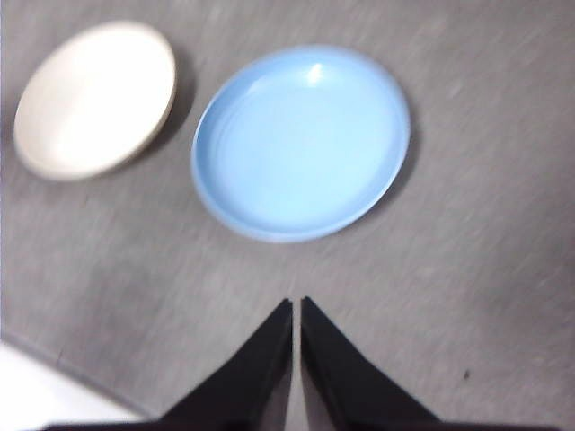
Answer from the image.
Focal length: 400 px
Taking depth into account, what's the distance between the blue plate located at (302, 143) and pixel (261, 197)? A rough figure will do. Answer in a sentence. -> As the crow flies, the blue plate located at (302, 143) to pixel (261, 197) is 66 millimeters.
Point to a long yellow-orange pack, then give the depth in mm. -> I don't see the long yellow-orange pack anywhere in the frame.
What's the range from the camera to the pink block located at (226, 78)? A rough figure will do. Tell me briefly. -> The camera can't see the pink block from here.
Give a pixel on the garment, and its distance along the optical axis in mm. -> The camera can't see the garment from here.
From the camera, how far is pixel (438, 154)? A rough figure will do. Tell me briefly. -> The z-distance from the camera to pixel (438, 154) is 357 millimeters.
